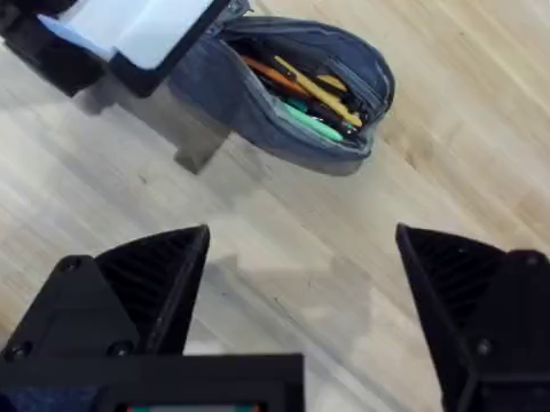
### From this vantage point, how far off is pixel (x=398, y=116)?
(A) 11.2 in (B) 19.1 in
(B)

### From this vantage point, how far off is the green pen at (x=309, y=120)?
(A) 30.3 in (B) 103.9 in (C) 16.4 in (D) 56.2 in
(C)

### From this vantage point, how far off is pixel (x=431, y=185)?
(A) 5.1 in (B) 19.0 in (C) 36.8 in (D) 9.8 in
(B)

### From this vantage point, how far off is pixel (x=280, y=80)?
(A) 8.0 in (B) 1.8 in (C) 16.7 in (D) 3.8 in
(C)

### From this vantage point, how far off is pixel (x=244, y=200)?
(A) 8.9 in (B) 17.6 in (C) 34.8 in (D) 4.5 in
(B)

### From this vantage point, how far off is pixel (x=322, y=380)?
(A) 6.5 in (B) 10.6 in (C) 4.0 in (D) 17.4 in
(D)

